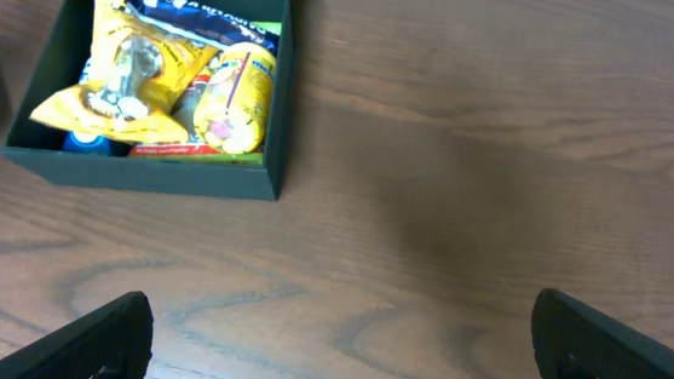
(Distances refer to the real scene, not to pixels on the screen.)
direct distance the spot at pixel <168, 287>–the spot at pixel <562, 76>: 18 in.
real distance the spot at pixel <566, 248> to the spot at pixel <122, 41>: 17 in.
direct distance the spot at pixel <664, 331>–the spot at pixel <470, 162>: 9 in.
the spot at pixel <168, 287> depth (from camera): 13 in.
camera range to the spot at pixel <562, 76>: 17 in.
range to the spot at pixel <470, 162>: 15 in.
